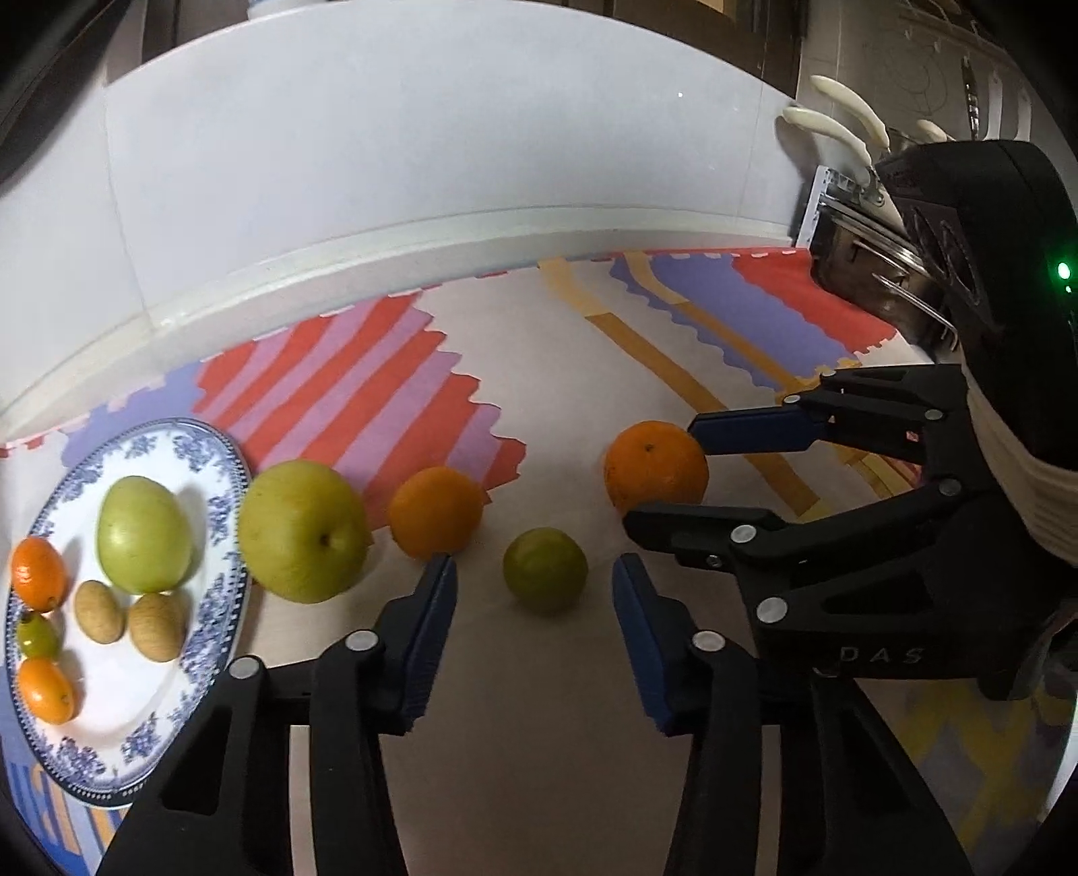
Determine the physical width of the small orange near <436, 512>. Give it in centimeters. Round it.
3 cm.

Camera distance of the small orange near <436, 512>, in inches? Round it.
5 in.

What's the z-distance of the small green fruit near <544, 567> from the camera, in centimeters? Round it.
13 cm.

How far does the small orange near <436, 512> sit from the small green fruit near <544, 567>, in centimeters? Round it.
4 cm.

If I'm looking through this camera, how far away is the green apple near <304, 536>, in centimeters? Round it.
11 cm.

